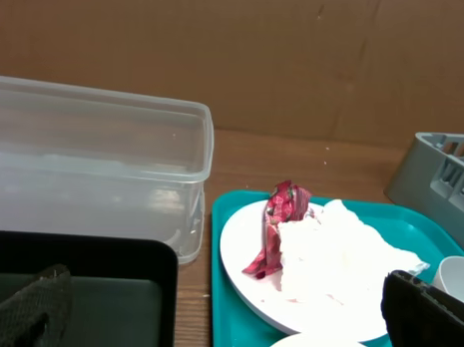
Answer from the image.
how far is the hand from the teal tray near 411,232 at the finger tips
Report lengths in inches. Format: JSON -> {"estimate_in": 16.1}
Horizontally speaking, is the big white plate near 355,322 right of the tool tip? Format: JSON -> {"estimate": true}
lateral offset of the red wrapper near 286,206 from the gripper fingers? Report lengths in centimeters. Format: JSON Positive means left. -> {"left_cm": -6.5}
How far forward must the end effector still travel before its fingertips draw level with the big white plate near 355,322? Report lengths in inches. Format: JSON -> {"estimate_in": 4.9}
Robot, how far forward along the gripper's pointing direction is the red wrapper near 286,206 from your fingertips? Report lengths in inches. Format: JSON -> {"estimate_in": 9.4}
